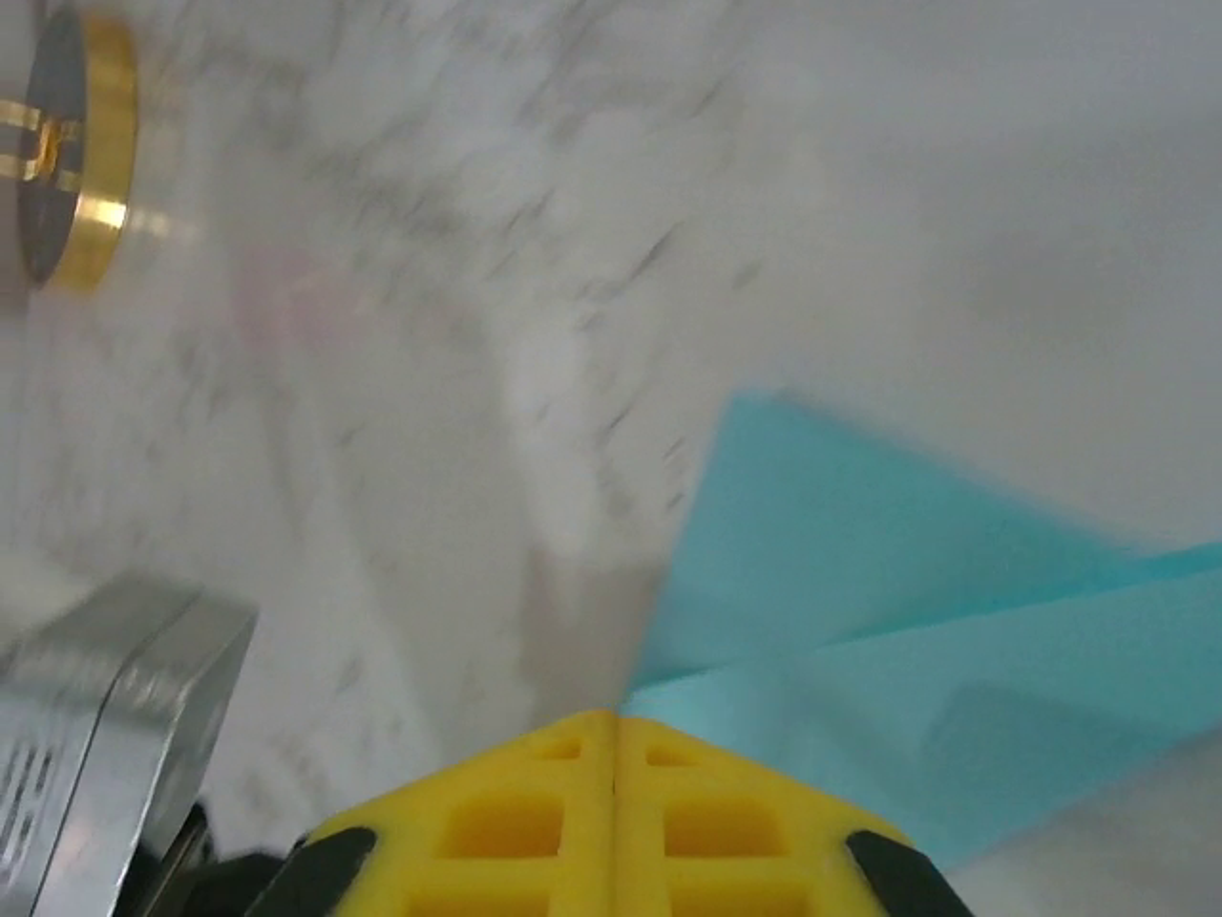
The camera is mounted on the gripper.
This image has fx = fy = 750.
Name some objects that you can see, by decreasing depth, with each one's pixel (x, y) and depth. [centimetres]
- gold round metal base: [83, 88], 36.7 cm
- light blue napkin: [879, 627], 12.0 cm

